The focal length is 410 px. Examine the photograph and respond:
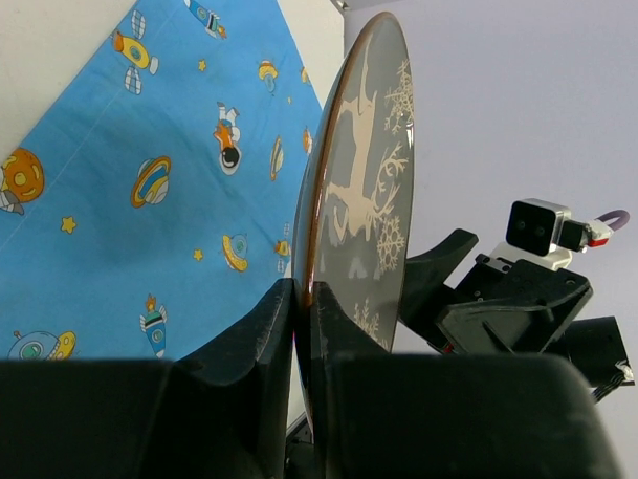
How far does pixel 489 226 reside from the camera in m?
0.747

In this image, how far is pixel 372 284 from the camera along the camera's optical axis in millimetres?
225

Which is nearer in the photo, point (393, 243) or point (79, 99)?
point (393, 243)

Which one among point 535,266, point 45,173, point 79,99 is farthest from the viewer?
point 535,266

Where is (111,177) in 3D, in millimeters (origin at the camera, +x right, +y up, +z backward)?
(-164, 49, -322)

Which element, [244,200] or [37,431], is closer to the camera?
[37,431]

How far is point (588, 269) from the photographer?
0.677 m

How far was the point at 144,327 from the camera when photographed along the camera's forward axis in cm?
35.4

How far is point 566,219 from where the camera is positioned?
0.331 metres

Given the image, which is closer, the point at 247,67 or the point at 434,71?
the point at 247,67

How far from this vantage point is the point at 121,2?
1.069 feet

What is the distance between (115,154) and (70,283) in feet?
0.346

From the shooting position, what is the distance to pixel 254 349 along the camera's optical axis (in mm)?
84

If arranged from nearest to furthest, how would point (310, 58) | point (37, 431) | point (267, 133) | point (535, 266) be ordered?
point (37, 431) < point (535, 266) < point (267, 133) < point (310, 58)

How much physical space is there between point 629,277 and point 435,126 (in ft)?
1.362

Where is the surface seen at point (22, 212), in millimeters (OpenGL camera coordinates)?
(-191, 18, -261)

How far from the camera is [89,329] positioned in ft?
1.004

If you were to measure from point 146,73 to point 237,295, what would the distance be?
0.817ft

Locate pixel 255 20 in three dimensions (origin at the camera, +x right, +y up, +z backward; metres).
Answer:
(-0.078, 0.268, -0.498)

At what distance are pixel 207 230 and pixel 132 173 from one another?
4.19 inches

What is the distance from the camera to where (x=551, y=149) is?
69.9cm

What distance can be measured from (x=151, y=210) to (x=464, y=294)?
0.280 m

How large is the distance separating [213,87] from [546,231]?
347 mm
